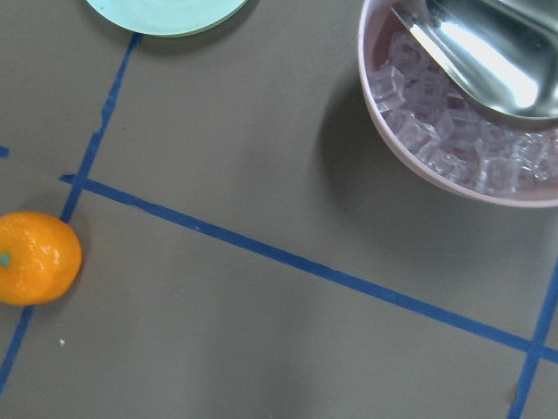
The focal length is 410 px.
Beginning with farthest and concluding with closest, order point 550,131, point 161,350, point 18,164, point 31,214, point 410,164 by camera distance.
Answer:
1. point 18,164
2. point 161,350
3. point 31,214
4. point 550,131
5. point 410,164

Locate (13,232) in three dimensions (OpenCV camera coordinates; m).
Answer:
(-0.199, 0.017, 0.308)

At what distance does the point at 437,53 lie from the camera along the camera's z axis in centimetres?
27.4

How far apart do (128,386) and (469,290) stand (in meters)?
0.294

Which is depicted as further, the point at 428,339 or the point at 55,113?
the point at 55,113

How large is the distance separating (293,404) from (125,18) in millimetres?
362

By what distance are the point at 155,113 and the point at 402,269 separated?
252 mm

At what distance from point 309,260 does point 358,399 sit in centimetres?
11.9

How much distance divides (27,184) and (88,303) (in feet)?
0.396

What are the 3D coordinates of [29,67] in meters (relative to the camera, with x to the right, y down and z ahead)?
(-0.230, -0.131, 0.379)

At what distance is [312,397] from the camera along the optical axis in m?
0.337

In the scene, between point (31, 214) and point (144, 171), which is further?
point (144, 171)

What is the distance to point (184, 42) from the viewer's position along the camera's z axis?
371mm

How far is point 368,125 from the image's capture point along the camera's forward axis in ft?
1.160

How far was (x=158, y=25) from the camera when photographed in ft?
1.198

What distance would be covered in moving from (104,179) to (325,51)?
224 mm

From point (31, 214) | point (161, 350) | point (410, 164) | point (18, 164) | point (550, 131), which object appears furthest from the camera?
point (18, 164)

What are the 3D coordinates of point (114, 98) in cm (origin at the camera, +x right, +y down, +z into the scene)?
(-14.7, -9.9, 37.1)

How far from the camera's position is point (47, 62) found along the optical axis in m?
0.378

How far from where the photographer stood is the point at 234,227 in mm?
353

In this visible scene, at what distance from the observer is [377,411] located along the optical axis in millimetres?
333

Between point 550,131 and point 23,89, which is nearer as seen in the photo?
point 550,131

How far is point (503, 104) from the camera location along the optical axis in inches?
10.36
